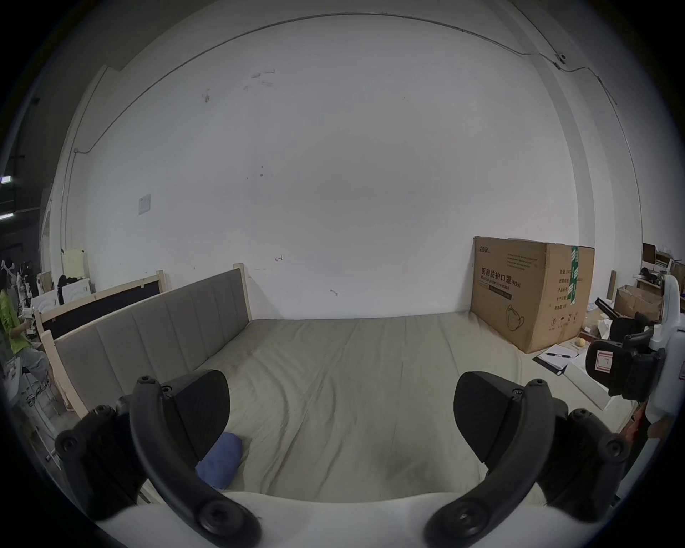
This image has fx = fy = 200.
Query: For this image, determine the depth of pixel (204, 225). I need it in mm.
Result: 1203 mm
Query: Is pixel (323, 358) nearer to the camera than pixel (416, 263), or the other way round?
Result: pixel (323, 358)
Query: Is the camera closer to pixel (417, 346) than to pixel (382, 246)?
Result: yes
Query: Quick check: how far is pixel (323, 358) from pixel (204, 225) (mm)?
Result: 1209 mm
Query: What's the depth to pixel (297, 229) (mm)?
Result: 1176 mm
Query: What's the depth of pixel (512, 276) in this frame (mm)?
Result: 764 mm
